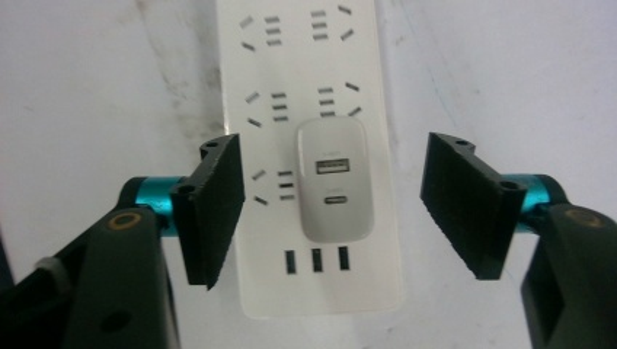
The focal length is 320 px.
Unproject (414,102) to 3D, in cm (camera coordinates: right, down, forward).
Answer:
(6.5, -4.4, 19.3)

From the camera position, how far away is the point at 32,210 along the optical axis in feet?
0.689

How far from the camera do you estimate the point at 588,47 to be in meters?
0.187

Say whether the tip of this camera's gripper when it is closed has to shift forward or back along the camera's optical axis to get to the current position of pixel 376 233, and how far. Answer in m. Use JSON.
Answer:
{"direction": "forward", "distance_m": 0.051}

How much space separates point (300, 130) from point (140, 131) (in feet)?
0.368

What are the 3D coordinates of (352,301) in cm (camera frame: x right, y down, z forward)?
(2.3, 6.6, 16.3)

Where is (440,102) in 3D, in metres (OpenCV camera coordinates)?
(0.080, -0.044, 0.192)

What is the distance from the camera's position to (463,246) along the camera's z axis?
89 mm

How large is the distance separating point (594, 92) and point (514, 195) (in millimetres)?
174

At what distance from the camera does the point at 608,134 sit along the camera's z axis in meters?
0.184

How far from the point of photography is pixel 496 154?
0.188m

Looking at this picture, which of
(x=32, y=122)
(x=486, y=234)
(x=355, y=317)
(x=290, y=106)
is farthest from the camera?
(x=32, y=122)

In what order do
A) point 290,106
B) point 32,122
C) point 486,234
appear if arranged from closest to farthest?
point 486,234, point 290,106, point 32,122

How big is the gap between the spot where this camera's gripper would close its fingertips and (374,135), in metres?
0.064

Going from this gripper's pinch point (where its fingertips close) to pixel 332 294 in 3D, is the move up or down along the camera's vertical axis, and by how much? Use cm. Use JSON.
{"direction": "down", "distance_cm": 5.6}

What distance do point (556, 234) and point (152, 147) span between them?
0.209 m

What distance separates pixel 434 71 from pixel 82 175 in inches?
9.29

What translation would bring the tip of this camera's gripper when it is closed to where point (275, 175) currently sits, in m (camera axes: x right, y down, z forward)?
(-0.026, -0.006, 0.056)

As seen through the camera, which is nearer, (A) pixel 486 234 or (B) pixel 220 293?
(A) pixel 486 234

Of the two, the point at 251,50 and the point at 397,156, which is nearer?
the point at 251,50

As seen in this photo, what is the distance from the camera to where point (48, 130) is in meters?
0.211

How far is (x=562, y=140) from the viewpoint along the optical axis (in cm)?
18.6

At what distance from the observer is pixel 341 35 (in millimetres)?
168

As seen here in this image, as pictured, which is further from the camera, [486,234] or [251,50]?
[251,50]

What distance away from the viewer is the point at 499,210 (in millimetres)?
74

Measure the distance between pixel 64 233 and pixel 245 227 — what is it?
134mm

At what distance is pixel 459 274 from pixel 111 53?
0.862 feet
